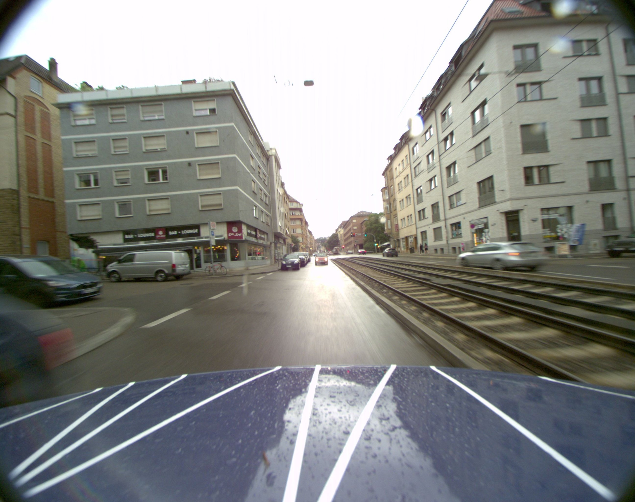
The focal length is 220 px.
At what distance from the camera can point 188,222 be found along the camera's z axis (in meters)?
19.2

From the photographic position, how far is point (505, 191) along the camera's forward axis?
18976mm

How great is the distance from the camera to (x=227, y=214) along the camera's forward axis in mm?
19119

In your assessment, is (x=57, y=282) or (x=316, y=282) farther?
(x=316, y=282)

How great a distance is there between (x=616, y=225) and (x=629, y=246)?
655 centimetres

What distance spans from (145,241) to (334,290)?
18872mm

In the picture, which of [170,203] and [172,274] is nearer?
[172,274]

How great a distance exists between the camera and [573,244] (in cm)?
1621

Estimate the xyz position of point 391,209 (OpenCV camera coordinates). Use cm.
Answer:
(1616, -973, 4971)

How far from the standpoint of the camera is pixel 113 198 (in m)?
19.3

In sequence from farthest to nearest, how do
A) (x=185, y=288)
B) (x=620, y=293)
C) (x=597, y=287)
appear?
1. (x=185, y=288)
2. (x=597, y=287)
3. (x=620, y=293)

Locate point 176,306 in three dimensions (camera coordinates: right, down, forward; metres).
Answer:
(-4.83, 1.78, 7.59)

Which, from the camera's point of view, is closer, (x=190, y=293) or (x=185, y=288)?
(x=190, y=293)

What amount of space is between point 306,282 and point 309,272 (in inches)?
201

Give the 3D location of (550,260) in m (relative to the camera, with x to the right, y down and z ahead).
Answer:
(9.46, 0.27, 9.09)

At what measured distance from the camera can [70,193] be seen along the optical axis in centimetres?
1934

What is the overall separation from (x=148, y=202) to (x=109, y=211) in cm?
342

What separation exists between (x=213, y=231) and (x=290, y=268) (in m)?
7.40

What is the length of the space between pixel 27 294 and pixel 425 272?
58.1 feet

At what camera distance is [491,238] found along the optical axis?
823 inches

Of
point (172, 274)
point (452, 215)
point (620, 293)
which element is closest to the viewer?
point (620, 293)

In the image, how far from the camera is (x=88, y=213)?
19395 millimetres

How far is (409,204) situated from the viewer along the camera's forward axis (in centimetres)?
4014
